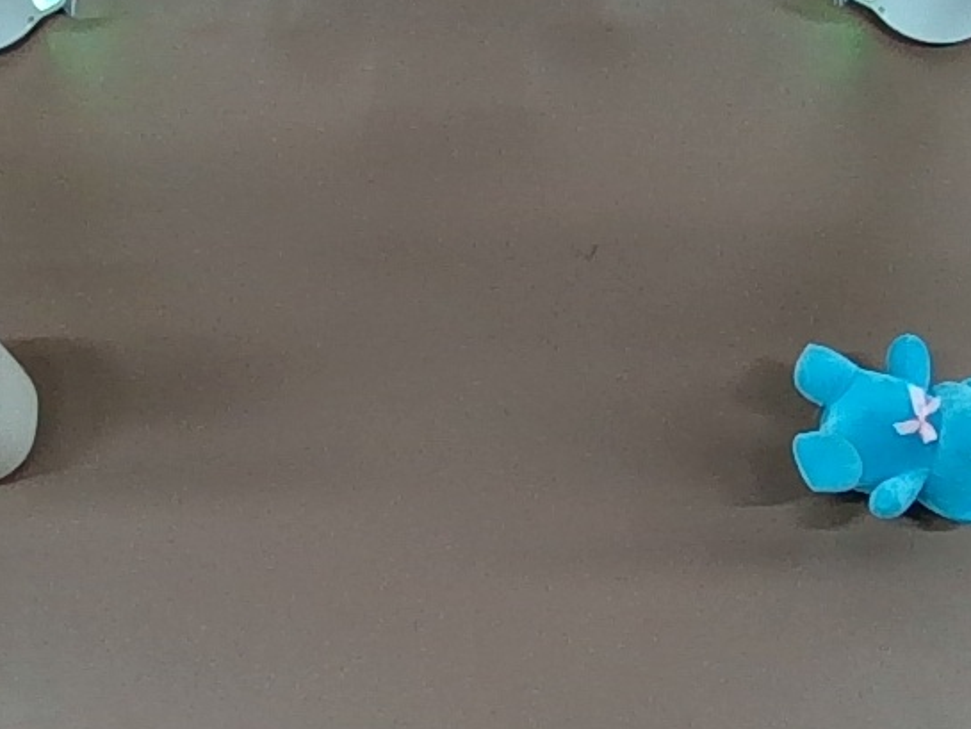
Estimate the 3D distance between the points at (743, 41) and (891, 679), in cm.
68.8
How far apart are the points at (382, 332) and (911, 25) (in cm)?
66.4
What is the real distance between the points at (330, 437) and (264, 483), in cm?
7.6
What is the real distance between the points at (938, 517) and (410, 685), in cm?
50.5
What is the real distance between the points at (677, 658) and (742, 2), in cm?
72.8
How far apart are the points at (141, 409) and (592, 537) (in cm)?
45.2
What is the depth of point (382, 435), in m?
1.129
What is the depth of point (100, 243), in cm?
121.0
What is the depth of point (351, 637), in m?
1.062
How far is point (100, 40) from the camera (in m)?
1.298
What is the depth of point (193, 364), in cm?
116.3
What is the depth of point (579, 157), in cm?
123.6
